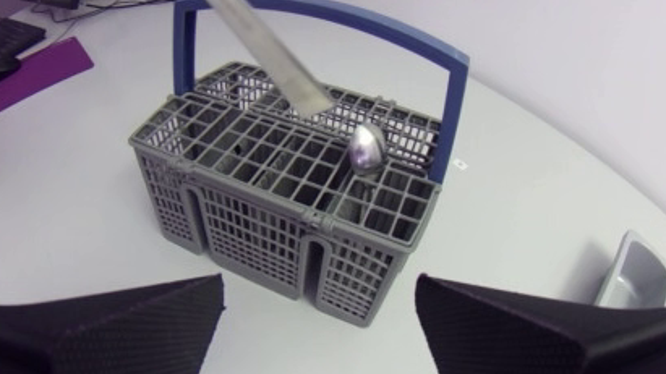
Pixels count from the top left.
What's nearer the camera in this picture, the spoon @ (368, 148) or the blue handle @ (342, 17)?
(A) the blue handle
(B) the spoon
A
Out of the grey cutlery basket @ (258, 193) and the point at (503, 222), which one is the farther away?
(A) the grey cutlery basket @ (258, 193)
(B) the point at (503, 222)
B
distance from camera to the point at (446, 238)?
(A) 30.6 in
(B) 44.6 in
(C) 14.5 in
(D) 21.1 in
C
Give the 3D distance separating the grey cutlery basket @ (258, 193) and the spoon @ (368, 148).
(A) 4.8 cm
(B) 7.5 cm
B
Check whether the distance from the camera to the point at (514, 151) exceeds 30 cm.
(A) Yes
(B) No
A
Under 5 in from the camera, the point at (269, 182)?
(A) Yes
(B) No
B
